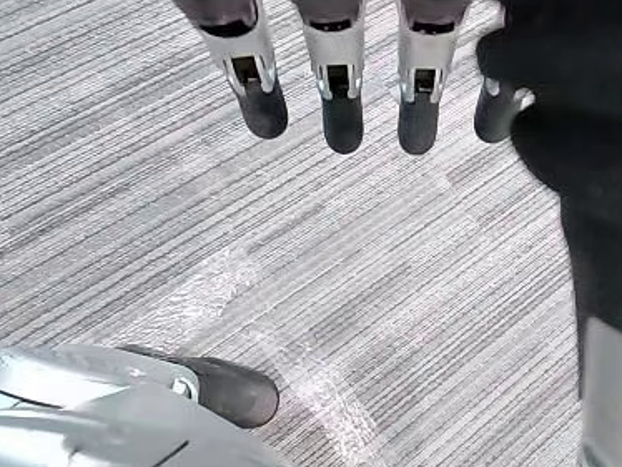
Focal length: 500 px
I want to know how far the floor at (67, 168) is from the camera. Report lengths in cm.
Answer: The distance from the camera to the floor at (67, 168) is 58.6cm.
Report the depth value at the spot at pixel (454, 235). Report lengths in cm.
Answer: The z-distance from the camera to the spot at pixel (454, 235) is 62.1cm.
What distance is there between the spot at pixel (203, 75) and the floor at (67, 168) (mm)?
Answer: The distance from the spot at pixel (203, 75) to the floor at (67, 168) is 177mm.
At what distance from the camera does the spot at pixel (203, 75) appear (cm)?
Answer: The spot at pixel (203, 75) has a depth from the camera of 61.6cm.
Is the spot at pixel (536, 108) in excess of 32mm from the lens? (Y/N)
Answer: Y
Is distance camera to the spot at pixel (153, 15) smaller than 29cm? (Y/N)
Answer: N
